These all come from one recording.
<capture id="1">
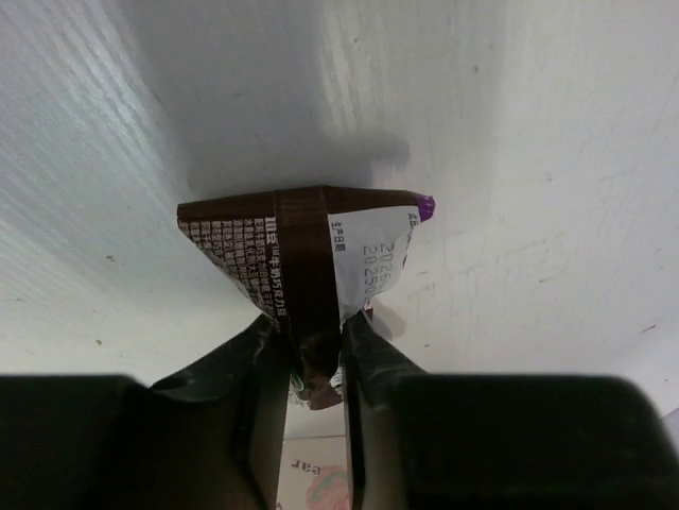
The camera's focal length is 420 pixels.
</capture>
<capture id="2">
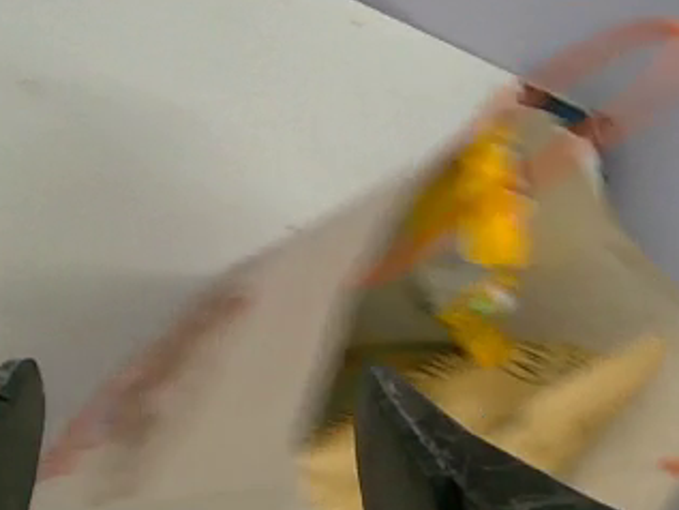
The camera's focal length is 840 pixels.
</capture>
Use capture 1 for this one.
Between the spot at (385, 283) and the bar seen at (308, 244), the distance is 1 inch.
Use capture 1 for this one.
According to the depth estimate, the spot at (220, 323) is 6 inches from the camera.
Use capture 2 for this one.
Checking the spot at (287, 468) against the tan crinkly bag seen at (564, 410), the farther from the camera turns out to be the tan crinkly bag seen at (564, 410).
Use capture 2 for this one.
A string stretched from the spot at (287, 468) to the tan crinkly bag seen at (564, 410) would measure 7 inches.
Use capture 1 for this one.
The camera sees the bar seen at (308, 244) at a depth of 4 inches.
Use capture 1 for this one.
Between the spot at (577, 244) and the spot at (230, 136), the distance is 6 inches.
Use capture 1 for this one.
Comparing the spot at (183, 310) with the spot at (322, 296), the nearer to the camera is the spot at (322, 296).
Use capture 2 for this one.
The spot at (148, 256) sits 20 inches from the camera.
